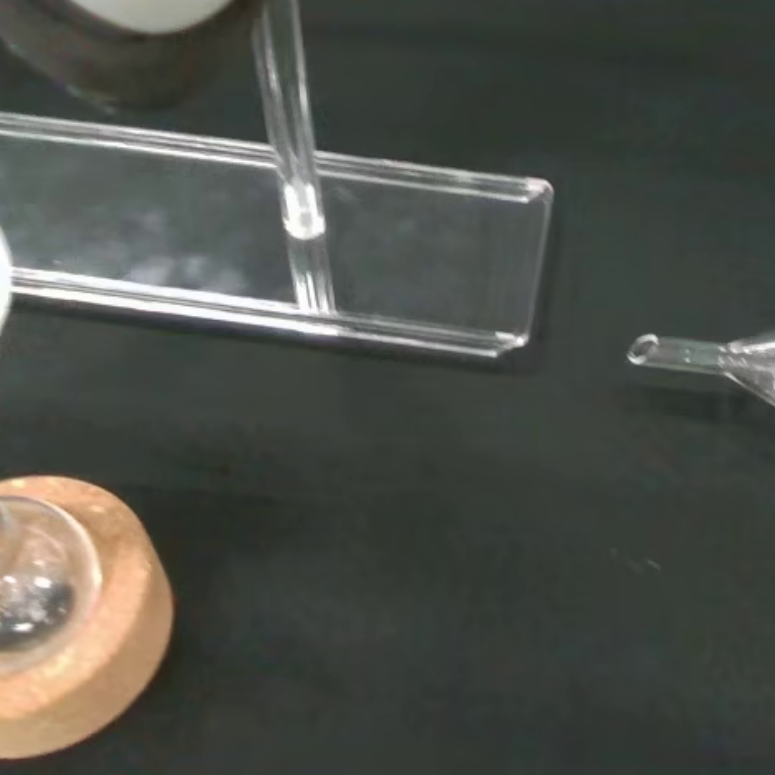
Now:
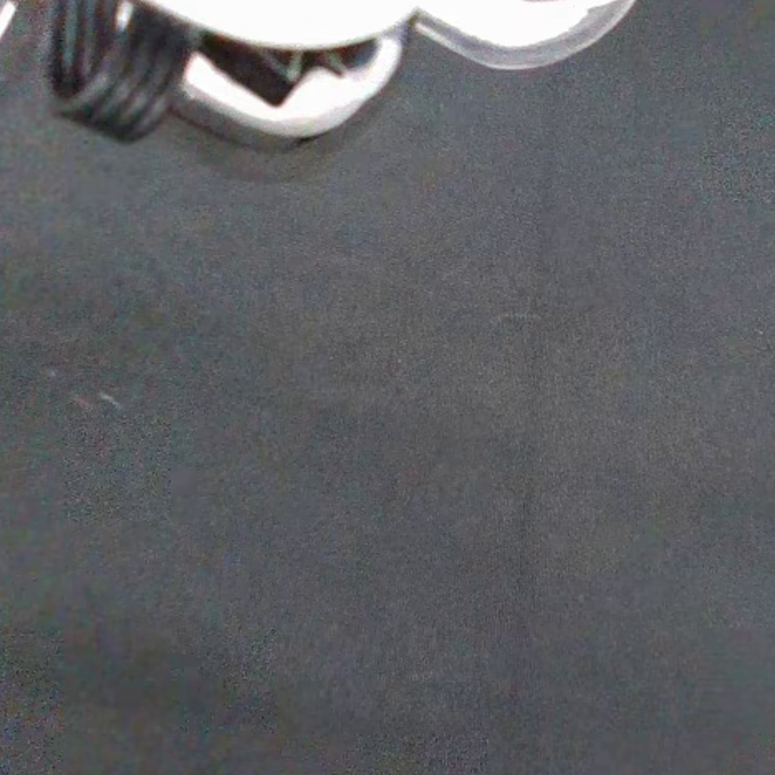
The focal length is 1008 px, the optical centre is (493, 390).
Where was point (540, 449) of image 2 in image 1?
out of view
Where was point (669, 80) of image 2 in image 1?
out of view
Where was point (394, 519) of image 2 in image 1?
out of view
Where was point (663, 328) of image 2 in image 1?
out of view
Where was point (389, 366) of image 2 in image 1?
out of view
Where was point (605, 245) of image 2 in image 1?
out of view
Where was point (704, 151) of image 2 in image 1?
out of view
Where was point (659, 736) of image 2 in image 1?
out of view
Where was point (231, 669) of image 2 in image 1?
out of view
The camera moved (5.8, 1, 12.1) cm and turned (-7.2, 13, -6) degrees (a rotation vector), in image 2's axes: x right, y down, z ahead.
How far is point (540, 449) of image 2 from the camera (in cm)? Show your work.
Same point in image 1: out of view, so can't triangulate
Estimated depth ≈ 25.3 cm
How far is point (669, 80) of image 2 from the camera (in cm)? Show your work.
Same point in image 1: out of view, so can't triangulate
Estimated depth ≈ 33.5 cm
